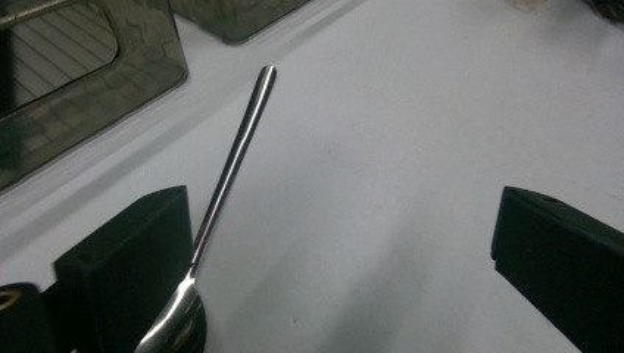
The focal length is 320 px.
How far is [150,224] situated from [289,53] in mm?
175

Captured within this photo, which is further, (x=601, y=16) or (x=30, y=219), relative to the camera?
(x=601, y=16)

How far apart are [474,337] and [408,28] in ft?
0.70

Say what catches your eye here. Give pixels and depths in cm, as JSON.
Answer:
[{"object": "polished metal spoon", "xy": [231, 166], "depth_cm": 16.0}]

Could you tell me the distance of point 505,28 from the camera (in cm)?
25.6

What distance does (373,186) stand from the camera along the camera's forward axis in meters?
0.16

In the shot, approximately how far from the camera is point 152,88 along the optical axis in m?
0.18

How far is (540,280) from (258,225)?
10.5 centimetres

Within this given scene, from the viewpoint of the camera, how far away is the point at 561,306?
0.07 metres

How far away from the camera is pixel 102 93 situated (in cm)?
15.4

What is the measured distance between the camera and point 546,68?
0.23 m

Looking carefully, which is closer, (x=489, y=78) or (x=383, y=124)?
(x=383, y=124)

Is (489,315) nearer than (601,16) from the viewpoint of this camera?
Yes

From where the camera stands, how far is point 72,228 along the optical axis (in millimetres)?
136

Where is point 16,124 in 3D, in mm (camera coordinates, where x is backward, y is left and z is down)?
(-132, 123, -22)

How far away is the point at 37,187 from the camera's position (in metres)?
0.15

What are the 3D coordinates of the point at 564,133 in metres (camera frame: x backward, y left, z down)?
(-0.192, -0.153, -0.026)

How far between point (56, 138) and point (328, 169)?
130 mm
